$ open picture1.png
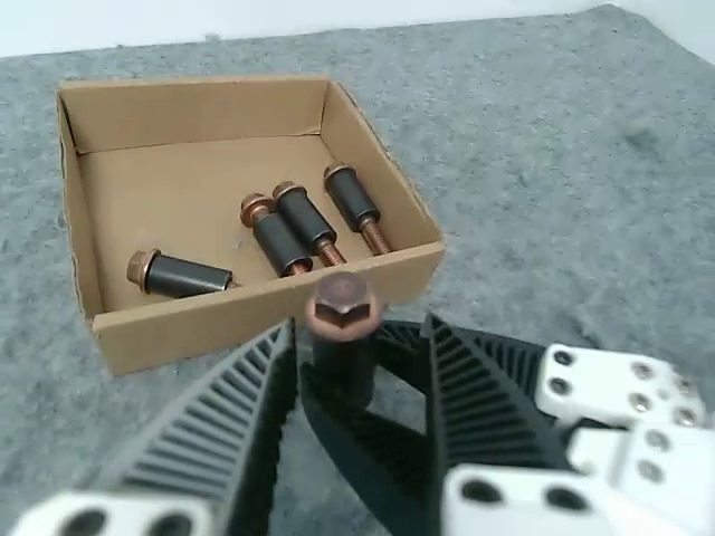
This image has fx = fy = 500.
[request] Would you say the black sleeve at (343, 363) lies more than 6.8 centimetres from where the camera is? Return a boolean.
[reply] True
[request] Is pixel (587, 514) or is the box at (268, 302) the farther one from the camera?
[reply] The box at (268, 302).
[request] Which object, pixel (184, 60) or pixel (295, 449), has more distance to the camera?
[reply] Pixel (184, 60).
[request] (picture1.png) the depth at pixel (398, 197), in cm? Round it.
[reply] Roughly 27 centimetres.
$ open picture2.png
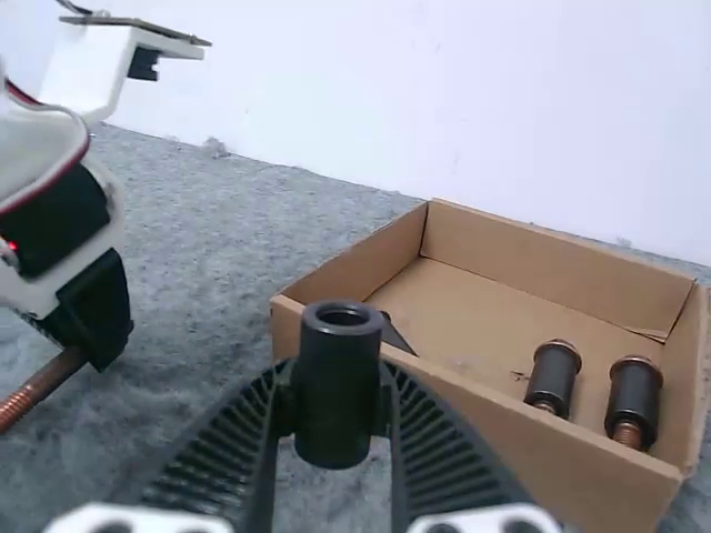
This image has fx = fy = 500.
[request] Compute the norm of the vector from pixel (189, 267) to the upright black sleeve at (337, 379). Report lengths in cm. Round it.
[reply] Roughly 23 centimetres.
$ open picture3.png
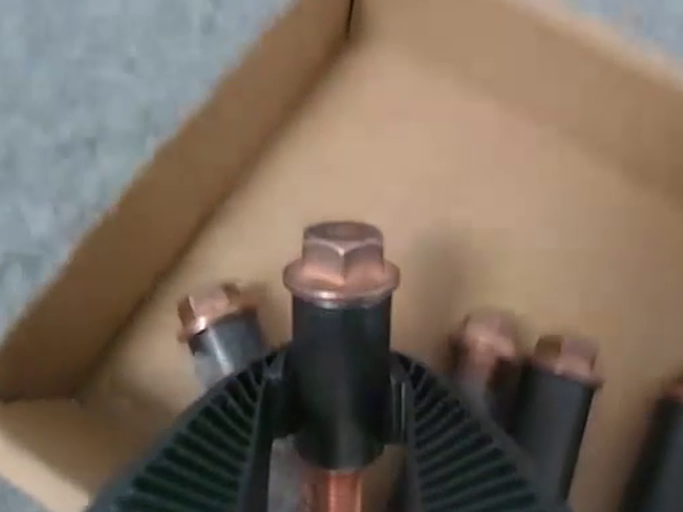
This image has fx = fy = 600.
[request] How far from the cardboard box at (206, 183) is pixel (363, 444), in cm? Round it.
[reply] Roughly 8 centimetres.
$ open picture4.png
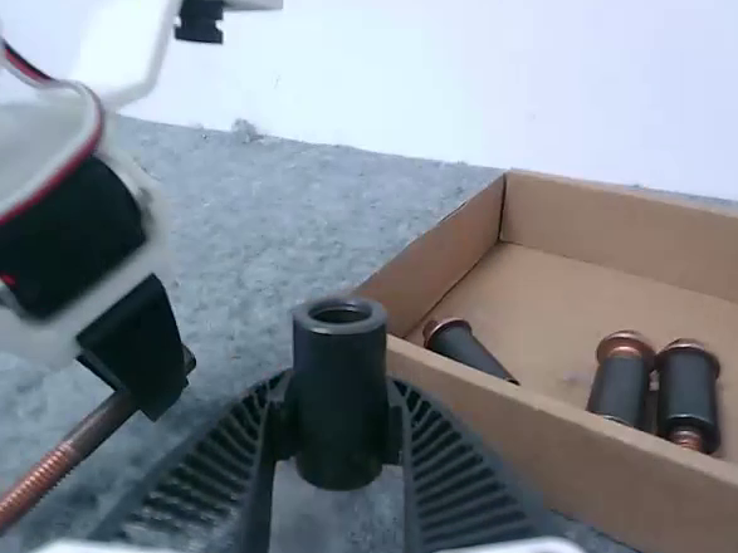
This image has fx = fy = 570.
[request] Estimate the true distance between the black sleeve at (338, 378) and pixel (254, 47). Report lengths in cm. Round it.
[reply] Roughly 43 centimetres.
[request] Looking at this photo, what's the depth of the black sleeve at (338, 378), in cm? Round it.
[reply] Roughly 11 centimetres.
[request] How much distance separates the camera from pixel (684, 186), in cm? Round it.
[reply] Roughly 37 centimetres.
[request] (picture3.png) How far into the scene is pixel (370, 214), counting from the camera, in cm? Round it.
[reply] Roughly 18 centimetres.
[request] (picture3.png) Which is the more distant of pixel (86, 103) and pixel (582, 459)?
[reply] Pixel (86, 103).
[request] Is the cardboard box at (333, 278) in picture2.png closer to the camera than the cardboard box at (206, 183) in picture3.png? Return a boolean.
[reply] False
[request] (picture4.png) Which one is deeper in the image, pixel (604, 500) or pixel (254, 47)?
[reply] Pixel (254, 47).
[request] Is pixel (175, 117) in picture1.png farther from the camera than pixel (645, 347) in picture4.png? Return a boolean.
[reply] True
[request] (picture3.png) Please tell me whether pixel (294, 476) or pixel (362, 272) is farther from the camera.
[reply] Pixel (294, 476).
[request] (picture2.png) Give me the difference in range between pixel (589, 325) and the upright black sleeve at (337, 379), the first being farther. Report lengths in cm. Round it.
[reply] Roughly 18 centimetres.
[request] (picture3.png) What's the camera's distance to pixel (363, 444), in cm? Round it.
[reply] Roughly 11 centimetres.
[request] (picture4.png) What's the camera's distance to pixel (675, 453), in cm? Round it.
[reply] Roughly 14 centimetres.
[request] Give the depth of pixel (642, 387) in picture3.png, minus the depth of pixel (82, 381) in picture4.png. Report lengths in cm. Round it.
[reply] -6 centimetres.
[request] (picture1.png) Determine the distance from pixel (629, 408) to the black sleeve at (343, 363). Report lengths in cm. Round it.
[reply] Roughly 7 centimetres.
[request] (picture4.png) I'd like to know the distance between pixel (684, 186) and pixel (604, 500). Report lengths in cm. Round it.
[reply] Roughly 29 centimetres.
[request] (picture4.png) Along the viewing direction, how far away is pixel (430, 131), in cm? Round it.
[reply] Roughly 44 centimetres.
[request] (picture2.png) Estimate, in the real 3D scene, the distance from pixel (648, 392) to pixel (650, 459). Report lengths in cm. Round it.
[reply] Roughly 7 centimetres.
